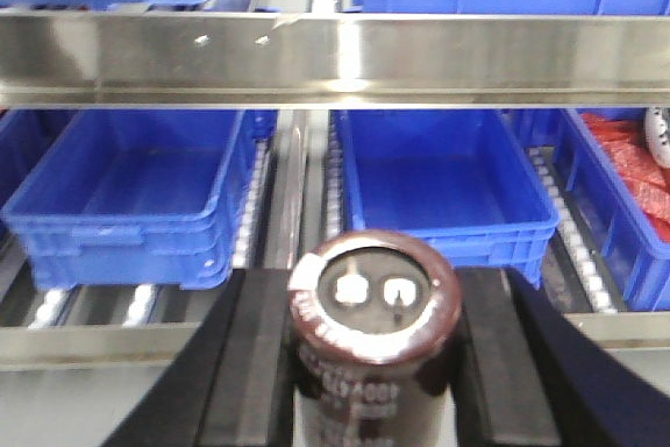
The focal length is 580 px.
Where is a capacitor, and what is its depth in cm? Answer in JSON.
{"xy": [376, 295], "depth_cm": 9.7}
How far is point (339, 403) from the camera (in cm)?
9.3
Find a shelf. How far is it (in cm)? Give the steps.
Position in the image: (373, 56)
Edges: (372, 15), (372, 105)
Apparent size = 105 - 15 = 90 px
Actual size ≈ 9.3 cm
Distance from the camera = focal length * actual size / apparent size = 580 * 9.3 / 90 = 59.9 cm
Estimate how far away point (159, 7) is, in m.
0.583
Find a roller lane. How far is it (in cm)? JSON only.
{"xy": [249, 220], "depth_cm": 109.9}
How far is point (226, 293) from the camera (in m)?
0.102
